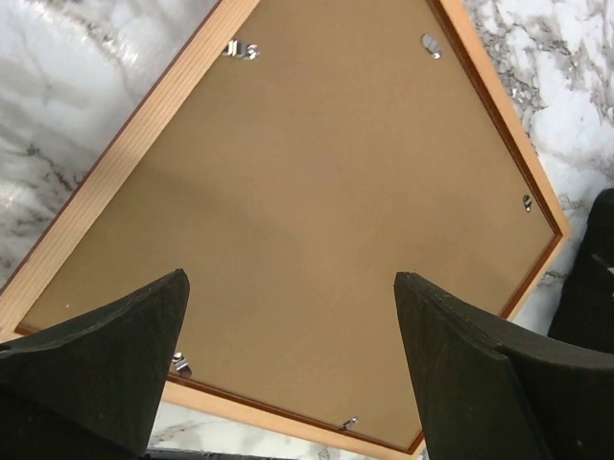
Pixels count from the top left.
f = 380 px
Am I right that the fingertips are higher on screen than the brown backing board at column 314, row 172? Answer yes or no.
No.
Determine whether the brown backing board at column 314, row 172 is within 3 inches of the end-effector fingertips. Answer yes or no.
No.
